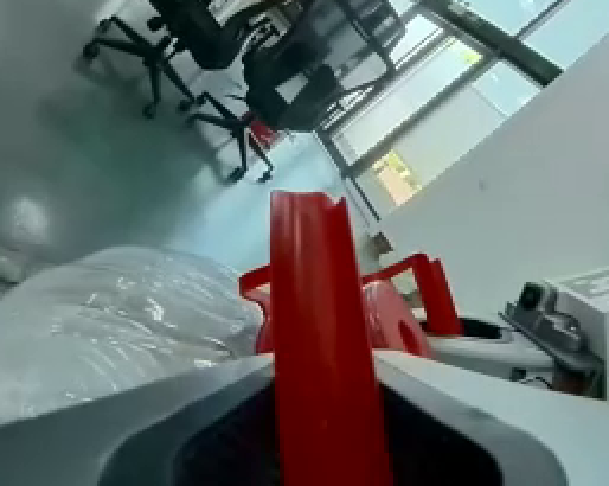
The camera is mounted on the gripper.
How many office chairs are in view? Two
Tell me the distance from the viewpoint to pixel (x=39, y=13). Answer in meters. 1.14
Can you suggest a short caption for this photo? Red gripper parts in a bright office
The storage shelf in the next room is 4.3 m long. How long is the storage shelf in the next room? The storage shelf in the next room is 4.3 m long.
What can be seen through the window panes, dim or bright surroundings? The surroundings through the window panes look bright.
